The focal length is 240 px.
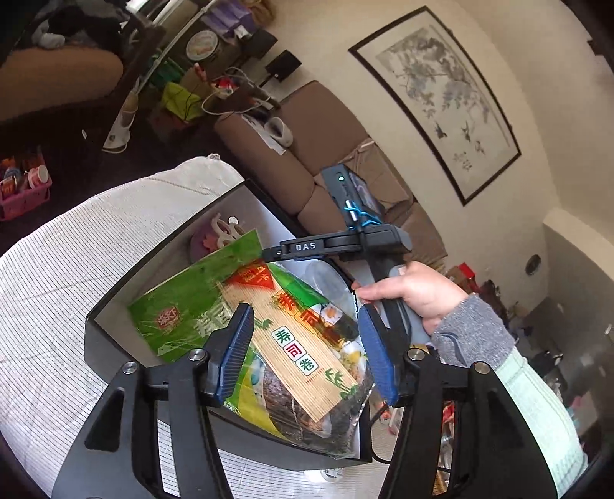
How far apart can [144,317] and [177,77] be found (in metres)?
1.39

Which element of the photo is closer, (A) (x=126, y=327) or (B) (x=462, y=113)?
(A) (x=126, y=327)

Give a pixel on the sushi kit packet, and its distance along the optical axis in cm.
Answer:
[265, 342], 24.2 cm

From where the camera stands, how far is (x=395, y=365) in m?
0.07

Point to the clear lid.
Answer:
(326,278)

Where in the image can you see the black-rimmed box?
(115, 296)

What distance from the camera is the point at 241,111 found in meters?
1.01

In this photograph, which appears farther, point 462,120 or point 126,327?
point 462,120

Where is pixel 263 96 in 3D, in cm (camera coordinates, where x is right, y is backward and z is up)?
(-21.6, -104.7, 78.9)

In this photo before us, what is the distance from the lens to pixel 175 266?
0.877 ft

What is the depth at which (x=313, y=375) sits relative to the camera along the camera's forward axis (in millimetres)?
237

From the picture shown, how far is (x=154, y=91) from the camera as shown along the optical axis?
908 millimetres

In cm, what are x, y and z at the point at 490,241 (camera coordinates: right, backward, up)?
(192.0, -190.4, 6.7)

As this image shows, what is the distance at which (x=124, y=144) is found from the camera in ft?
2.56

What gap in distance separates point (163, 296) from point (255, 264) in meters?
0.13

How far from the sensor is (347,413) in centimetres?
21.7

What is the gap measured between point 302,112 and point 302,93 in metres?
0.16

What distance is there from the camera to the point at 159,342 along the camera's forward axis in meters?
0.20

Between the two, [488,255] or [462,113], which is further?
[488,255]

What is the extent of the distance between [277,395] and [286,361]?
0.04 meters
